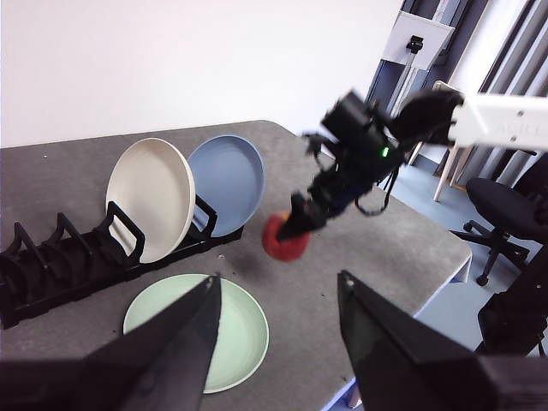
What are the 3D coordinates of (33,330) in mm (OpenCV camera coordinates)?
(-317, 161, 502)

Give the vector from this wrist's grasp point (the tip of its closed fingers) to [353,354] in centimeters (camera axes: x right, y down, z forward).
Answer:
(2.2, 1.7, -1.7)

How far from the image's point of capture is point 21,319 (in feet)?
1.669

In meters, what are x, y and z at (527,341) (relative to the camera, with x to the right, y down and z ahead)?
(0.427, 0.234, 0.675)

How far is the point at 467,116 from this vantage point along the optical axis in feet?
1.465

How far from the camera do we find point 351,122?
45.9cm

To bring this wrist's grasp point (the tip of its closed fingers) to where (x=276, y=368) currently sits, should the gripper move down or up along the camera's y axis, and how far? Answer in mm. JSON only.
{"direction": "down", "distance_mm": 203}

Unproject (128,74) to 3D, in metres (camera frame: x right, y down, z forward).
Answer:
(-0.351, -0.305, 0.902)

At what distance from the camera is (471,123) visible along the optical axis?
448mm

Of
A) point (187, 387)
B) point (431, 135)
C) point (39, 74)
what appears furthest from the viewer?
point (39, 74)

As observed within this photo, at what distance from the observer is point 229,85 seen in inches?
44.30

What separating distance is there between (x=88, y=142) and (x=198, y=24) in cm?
38.7

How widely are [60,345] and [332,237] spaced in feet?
1.767

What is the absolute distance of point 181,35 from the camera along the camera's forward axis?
3.080 ft

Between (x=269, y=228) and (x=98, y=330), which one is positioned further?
(x=269, y=228)

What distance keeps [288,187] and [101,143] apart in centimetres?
45.5

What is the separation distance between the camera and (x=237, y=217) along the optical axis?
69.6cm

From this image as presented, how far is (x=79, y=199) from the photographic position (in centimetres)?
73.7

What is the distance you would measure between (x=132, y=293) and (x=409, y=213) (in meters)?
0.728

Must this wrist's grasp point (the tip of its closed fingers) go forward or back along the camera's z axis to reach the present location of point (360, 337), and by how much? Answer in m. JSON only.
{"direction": "back", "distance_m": 0.025}

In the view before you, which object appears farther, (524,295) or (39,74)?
(39,74)

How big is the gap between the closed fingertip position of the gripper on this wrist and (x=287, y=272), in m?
0.594

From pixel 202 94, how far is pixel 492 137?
0.815 meters

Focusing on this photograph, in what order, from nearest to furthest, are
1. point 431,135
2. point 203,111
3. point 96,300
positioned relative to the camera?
point 431,135 → point 96,300 → point 203,111

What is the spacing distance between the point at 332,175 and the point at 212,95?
0.699 metres

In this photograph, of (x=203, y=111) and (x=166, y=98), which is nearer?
(x=166, y=98)

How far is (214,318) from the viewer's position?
118 millimetres
